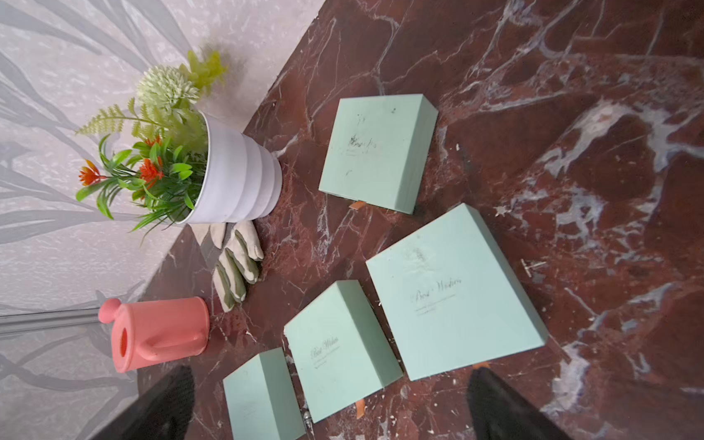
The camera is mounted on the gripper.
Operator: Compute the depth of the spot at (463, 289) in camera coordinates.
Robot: 20.1 cm
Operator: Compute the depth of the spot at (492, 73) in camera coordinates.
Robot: 23.9 cm
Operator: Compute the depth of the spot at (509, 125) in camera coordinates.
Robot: 22.8 cm
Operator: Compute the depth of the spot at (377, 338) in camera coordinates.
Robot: 25.9 cm
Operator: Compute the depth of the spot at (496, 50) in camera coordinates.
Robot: 23.8 cm
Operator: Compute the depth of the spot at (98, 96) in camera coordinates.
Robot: 35.6 cm
